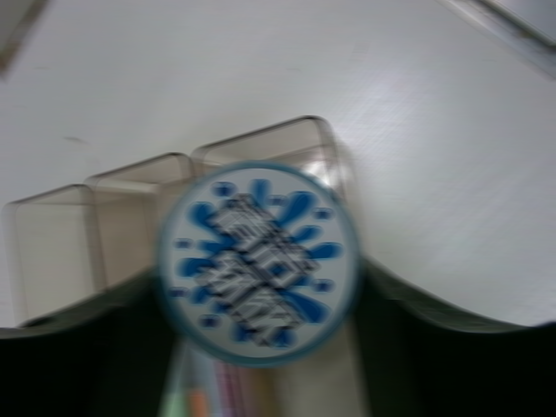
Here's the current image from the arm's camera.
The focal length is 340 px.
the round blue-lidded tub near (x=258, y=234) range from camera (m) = 0.104
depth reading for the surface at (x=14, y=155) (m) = 0.338
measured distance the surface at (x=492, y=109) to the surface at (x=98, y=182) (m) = 0.246
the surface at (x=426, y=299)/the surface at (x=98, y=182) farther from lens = surface at (x=98, y=182)
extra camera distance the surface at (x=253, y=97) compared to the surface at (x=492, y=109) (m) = 0.050
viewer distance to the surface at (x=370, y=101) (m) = 0.222
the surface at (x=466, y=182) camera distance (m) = 0.203
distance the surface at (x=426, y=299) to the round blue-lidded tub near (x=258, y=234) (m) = 0.049
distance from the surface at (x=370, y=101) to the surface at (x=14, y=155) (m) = 0.343
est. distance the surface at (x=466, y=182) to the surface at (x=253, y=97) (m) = 0.153
